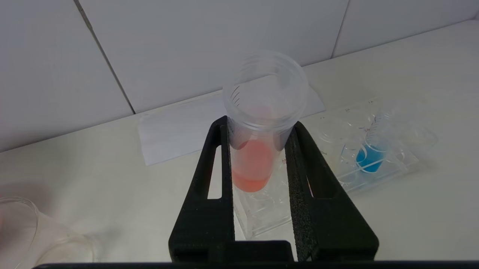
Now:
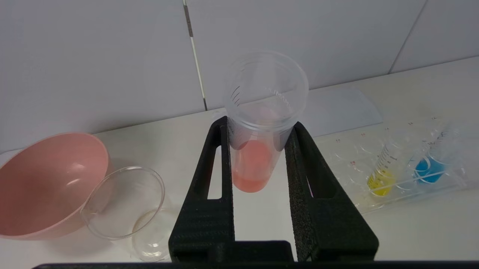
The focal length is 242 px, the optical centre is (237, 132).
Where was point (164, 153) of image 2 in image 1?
[80, 170]
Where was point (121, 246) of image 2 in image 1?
out of view
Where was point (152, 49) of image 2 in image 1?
[40, 47]
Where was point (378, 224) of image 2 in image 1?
hidden
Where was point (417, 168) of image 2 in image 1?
[357, 158]
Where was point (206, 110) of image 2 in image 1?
[134, 113]
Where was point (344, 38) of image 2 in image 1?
[276, 22]
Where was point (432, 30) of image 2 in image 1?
[366, 11]
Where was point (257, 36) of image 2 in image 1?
[174, 24]
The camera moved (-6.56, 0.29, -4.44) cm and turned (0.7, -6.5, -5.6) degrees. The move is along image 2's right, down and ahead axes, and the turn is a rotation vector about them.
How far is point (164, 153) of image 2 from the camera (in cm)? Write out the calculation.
In image 1: (80, 170)
Lens distortion: small
Without the rotation = (80, 170) rotated by (-0.7, 6.5, 5.6) degrees = (113, 157)
Parallax in x = 113 − 164 = -51 px
Pixels from centre = 113 − 237 = -124 px
Depth = (focal length × move right − pixels from centre × move ahead) / parallax = (242 × (-6.56) − (-124) × (-4.44)) / (-51) = (-1587.52 − 550.56) / (-51) = -2138.08 / (-51) = 41.9 cm
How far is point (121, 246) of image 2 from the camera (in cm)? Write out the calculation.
In image 1: out of view, so can't triangulate
Estimated depth ≈ 32.0 cm
